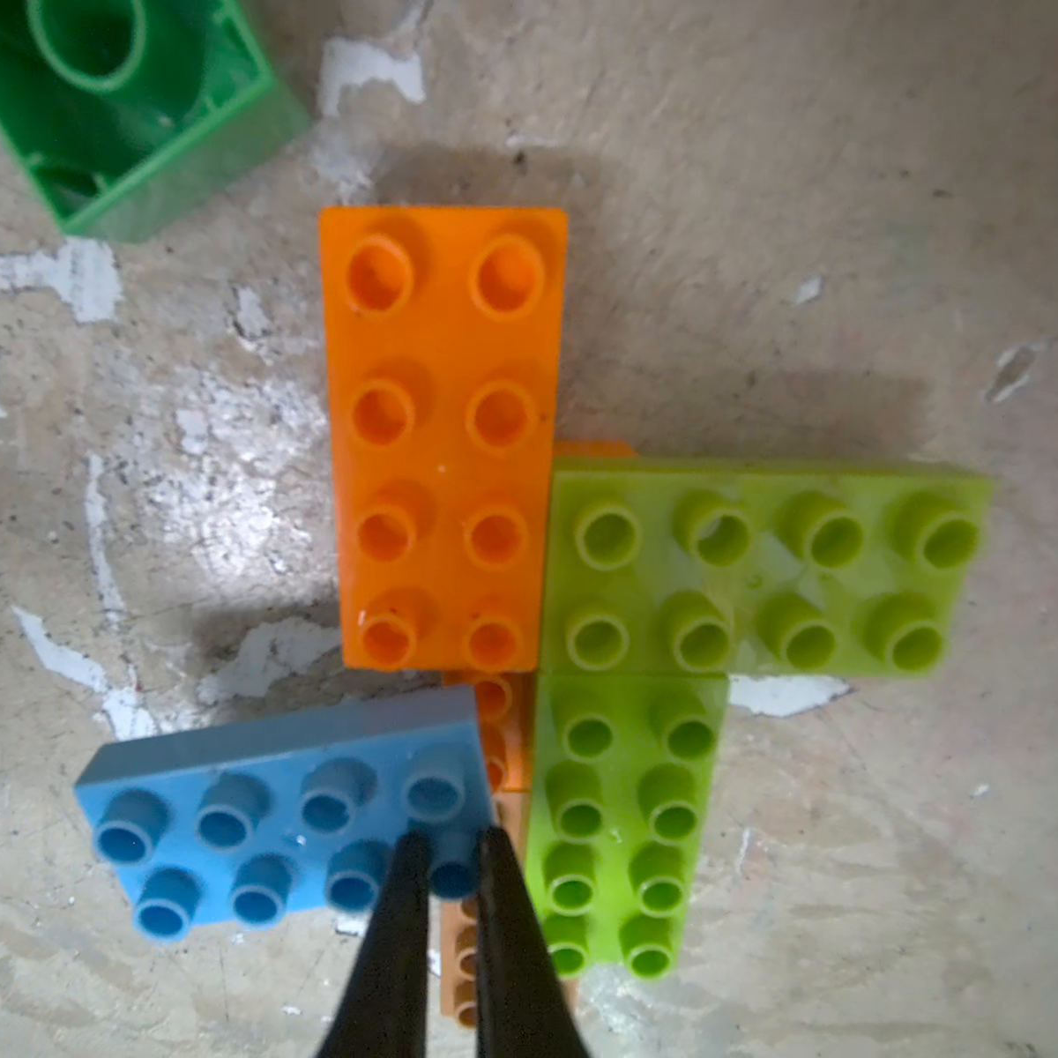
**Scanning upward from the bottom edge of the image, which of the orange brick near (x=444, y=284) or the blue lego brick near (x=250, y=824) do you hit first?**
the blue lego brick

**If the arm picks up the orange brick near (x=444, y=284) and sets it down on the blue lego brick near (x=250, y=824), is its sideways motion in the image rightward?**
no

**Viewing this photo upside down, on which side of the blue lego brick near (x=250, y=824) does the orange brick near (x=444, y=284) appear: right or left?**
left

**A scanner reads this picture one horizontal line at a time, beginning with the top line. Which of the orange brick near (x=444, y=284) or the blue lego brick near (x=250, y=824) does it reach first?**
the orange brick

